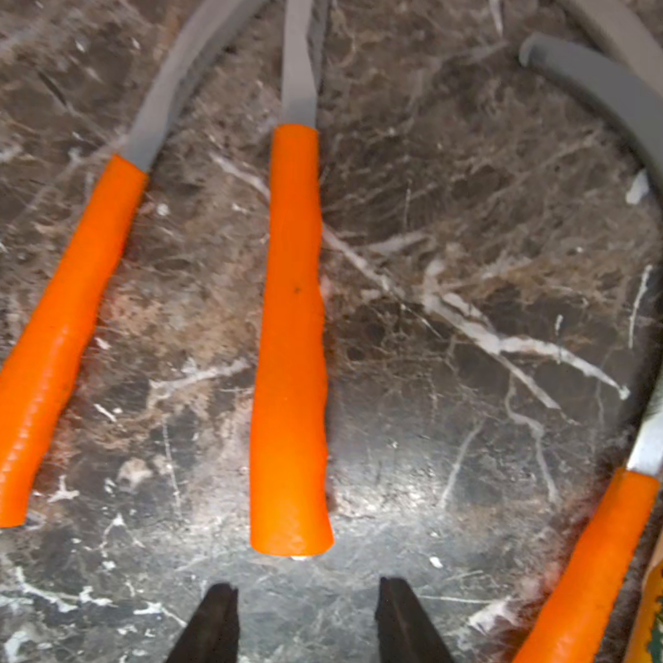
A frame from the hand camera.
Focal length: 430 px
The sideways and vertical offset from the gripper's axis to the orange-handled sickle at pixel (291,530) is 0.7 cm left and 3.4 cm down.
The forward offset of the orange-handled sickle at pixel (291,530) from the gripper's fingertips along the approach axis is 5.1 cm.
